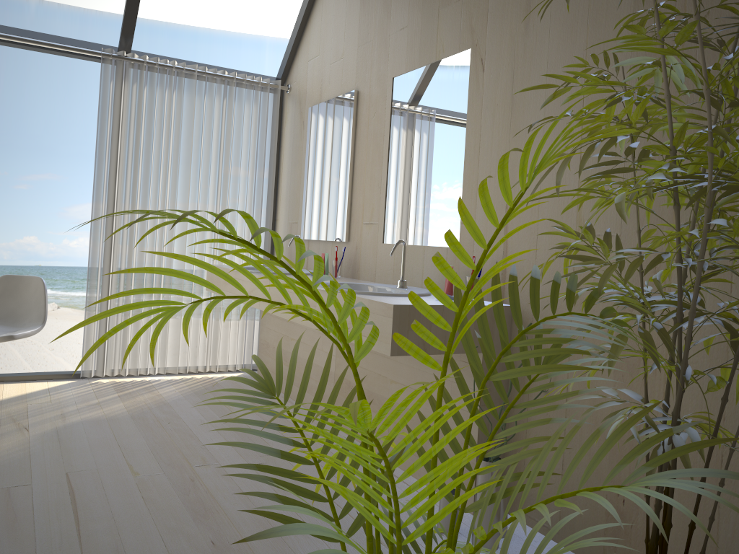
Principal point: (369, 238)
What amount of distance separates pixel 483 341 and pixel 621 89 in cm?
142

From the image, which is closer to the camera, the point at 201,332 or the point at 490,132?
the point at 490,132

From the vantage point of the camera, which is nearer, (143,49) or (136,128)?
(136,128)

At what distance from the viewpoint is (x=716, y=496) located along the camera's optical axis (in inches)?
25.7

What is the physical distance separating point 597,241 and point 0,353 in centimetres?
1365

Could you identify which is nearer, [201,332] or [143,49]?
[201,332]

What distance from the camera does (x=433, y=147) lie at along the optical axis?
296 cm

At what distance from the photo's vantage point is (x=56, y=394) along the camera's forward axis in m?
3.68

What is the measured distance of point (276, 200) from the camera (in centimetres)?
469

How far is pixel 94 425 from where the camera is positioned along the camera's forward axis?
3.15m

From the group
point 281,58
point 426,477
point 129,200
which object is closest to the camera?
point 426,477

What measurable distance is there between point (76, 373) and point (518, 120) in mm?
3210

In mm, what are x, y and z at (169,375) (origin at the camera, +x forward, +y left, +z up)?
(4339, 1360, -929)

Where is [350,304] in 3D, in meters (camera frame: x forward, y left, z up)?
(0.80, 0.02, -0.08)

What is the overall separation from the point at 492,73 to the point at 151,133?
8.05 ft

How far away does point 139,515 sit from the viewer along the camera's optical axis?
2.18 meters

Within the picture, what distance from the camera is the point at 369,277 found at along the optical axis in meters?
3.41

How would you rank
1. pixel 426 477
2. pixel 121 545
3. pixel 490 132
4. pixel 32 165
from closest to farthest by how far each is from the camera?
pixel 426 477, pixel 121 545, pixel 490 132, pixel 32 165

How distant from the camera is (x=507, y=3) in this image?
8.37ft

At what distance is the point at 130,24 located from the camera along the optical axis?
13.2ft

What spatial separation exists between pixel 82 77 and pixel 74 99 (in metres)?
0.49

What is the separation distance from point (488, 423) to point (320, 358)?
1.40m

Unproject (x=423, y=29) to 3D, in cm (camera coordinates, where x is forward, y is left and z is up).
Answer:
(308, -26, 101)
